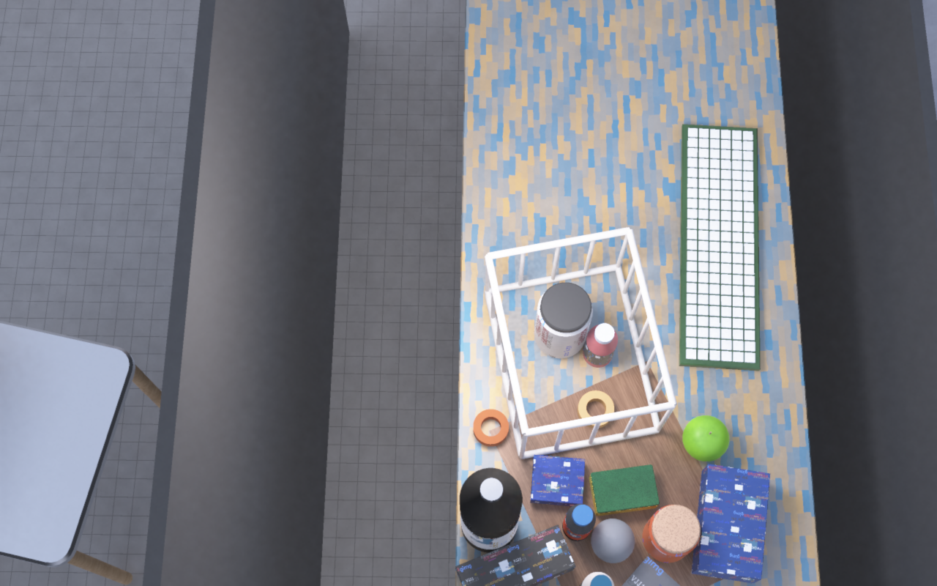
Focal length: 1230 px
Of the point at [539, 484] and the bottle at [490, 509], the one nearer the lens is the bottle at [490, 509].
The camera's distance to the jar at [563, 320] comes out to 6.2 feet.
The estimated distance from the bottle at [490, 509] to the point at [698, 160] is 2.6 feet.
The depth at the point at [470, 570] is 6.1 feet.
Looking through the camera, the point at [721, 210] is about 6.8 feet away.
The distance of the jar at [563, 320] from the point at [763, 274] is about 1.3 feet.
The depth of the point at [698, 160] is 6.9 feet.
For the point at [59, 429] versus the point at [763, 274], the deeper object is the point at [59, 429].
